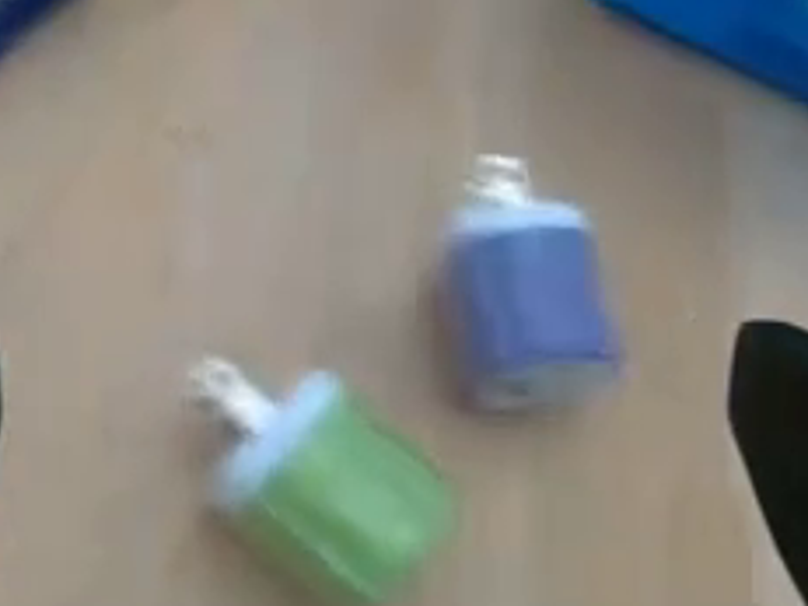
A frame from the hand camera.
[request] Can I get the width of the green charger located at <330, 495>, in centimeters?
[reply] 3.0 centimeters wide.
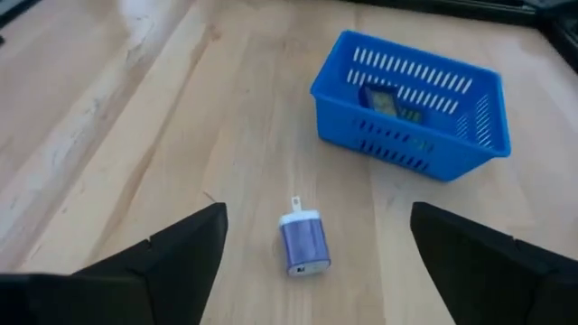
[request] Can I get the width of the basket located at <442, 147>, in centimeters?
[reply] 14.9 centimeters wide.
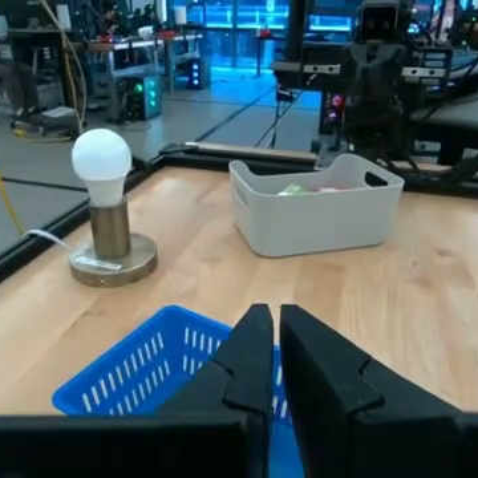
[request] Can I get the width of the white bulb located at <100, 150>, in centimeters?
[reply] 6.0 centimeters wide.
